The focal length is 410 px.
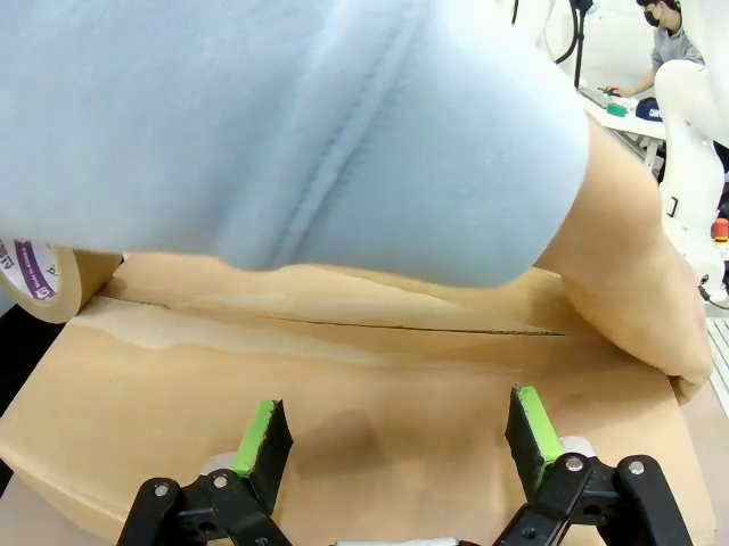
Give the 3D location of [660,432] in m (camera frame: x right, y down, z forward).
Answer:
(0.134, 0.065, 0.152)

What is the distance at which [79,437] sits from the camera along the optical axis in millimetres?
145

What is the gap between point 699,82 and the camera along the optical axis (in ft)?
1.386

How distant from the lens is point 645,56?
2341 mm

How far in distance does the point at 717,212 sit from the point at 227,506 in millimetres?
760

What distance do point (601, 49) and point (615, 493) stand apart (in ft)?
11.286

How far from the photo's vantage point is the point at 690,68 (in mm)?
439

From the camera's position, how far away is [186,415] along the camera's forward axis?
6.28 inches

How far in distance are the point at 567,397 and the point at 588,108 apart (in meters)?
1.864

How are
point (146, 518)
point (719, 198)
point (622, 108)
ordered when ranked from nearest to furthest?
point (146, 518) < point (719, 198) < point (622, 108)

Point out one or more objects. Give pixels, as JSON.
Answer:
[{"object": "light blue sleeve", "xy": [286, 126]}]

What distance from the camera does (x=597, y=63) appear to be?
97.30 inches

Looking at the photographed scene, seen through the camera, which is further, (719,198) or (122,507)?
(719,198)

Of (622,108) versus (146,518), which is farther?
(622,108)

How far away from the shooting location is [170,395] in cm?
16.7

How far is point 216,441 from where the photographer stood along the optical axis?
6.00 inches

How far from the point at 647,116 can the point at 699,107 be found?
1573 millimetres

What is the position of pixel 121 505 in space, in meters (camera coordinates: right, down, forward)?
(-0.101, 0.085, 0.128)
